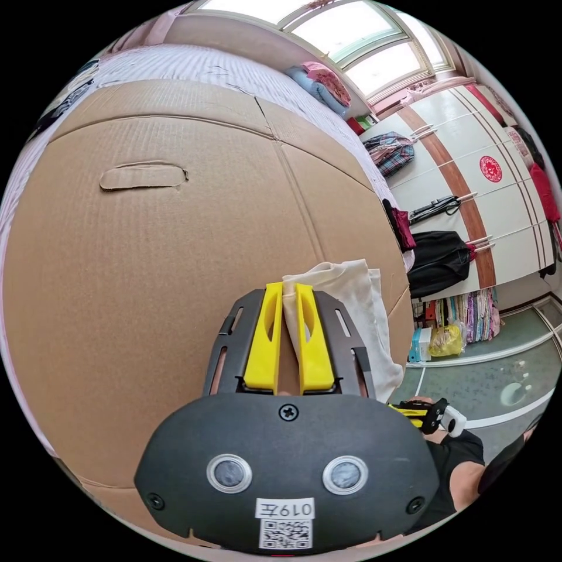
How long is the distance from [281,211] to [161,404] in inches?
13.92

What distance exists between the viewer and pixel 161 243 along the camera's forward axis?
166 mm

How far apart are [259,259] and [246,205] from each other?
97 mm

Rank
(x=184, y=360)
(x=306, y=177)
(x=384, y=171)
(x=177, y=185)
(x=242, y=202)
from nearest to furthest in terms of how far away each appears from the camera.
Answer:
(x=184, y=360), (x=177, y=185), (x=242, y=202), (x=306, y=177), (x=384, y=171)

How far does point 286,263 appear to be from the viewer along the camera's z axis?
0.279 m

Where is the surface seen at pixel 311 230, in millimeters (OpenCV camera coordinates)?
(62, -118, 343)

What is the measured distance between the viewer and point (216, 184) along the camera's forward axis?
8.93 inches

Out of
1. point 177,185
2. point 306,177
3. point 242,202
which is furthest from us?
point 306,177

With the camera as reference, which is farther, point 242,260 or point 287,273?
point 287,273

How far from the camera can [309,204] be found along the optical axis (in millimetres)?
365

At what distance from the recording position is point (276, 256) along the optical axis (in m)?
0.269

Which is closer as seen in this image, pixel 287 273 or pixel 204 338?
pixel 204 338

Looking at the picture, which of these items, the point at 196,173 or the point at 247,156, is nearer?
the point at 196,173

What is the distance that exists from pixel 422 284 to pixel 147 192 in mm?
2740

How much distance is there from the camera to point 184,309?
0.171 metres

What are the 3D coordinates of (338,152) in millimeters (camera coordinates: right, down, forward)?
(282, -680, 656)

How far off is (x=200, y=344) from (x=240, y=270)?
0.111m

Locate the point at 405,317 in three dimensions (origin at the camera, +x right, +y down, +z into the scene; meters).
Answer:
(0.623, 0.161, 0.695)

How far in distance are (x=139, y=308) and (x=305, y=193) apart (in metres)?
0.398

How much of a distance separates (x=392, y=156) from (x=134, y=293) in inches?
120.69

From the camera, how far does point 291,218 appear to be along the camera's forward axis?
31.3 centimetres

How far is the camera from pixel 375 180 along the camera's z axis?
3.709 ft

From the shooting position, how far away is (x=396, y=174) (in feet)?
6.203
